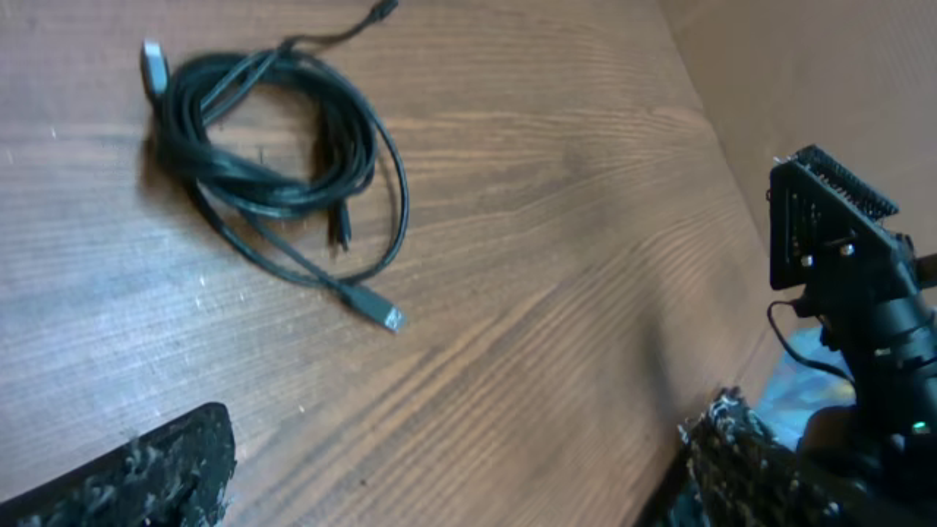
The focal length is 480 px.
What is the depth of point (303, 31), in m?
0.314
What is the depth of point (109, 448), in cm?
18.9
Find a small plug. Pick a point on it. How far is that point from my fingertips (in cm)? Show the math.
Where the fingertips would meet: at (465, 432), depth ~ 9.5 cm
Small plug: at (372, 306), depth ~ 27.9 cm
Forward = object depth - fingertip depth = 27.9 - 9.5 = 18.4 cm
Right of the fingertips ~ -5.6 cm
Down from the fingertips ~ -0.9 cm
Straight-line distance = sqrt(forward**2 + right**2 + down**2) = sqrt(18.4**2 + (-5.6)**2 + (-0.9)**2) = 19.3 cm
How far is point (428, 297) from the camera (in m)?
0.318
